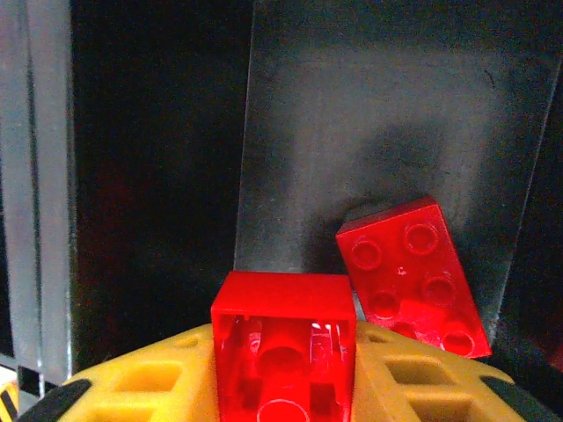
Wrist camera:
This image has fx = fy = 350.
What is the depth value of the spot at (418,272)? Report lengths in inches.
Roughly 4.0 inches.
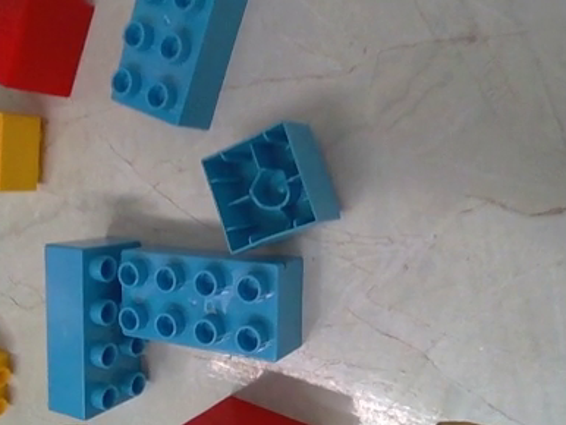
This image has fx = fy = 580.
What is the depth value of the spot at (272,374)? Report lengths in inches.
Roughly 8.0 inches.
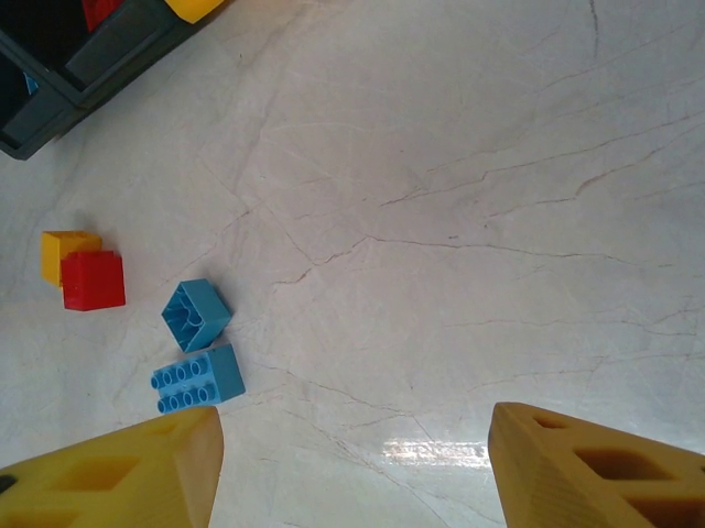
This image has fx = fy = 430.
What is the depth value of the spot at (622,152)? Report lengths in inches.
Roughly 5.8 inches.
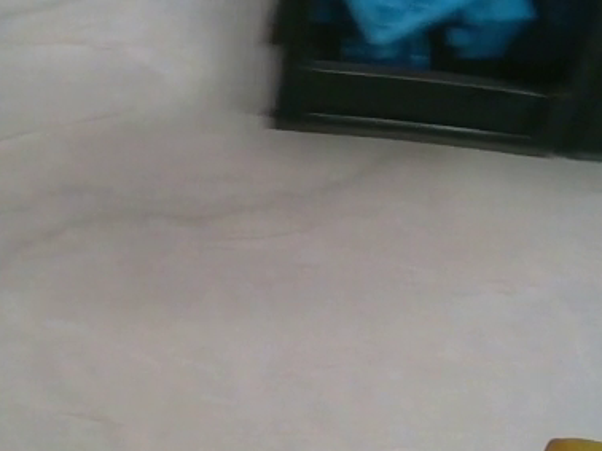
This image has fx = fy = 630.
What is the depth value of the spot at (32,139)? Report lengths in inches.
Roughly 9.9 inches.
